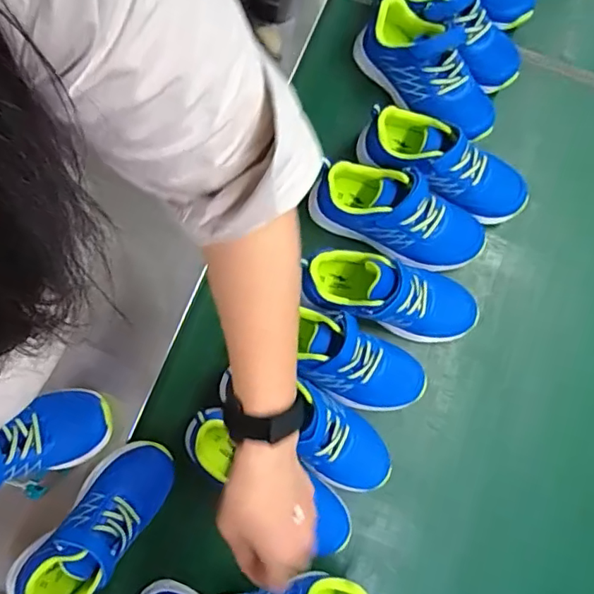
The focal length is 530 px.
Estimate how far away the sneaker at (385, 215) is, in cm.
61.2
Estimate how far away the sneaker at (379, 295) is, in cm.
60.0
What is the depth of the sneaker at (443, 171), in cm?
62.6
